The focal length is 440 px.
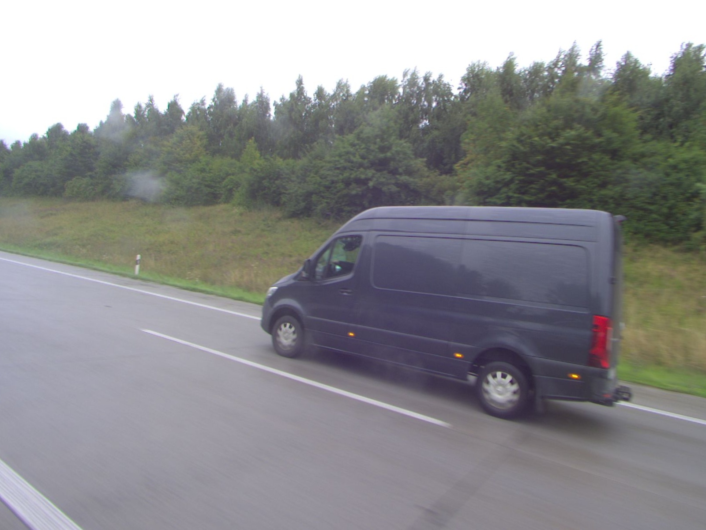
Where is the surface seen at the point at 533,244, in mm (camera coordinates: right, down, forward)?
(2266, -247, 5310)

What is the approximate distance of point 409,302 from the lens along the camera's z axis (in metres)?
6.07

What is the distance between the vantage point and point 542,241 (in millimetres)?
5230

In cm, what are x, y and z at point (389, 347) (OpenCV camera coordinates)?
(53, 114, 619)

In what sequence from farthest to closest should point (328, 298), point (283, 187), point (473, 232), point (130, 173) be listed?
point (130, 173), point (283, 187), point (328, 298), point (473, 232)

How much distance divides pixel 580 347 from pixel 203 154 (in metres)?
46.5

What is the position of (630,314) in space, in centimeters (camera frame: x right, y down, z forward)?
(305, 52, 457)

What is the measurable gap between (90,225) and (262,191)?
15.8m

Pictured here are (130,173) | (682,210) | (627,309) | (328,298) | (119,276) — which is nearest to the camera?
(627,309)

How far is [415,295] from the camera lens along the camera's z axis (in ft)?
20.1

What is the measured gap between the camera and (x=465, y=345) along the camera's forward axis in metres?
5.59

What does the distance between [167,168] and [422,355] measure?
145 ft

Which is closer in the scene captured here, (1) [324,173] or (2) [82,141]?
(1) [324,173]

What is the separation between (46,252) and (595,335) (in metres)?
32.6

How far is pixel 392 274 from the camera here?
6.59 meters

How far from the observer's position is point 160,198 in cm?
4618

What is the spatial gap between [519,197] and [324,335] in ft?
63.3

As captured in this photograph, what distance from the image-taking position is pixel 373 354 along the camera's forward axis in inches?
250

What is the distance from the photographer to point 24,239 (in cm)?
3662

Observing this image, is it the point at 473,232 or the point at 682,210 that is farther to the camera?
the point at 682,210

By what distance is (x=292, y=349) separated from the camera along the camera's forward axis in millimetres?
8214

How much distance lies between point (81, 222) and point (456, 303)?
45.1 meters

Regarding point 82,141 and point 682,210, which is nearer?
point 682,210
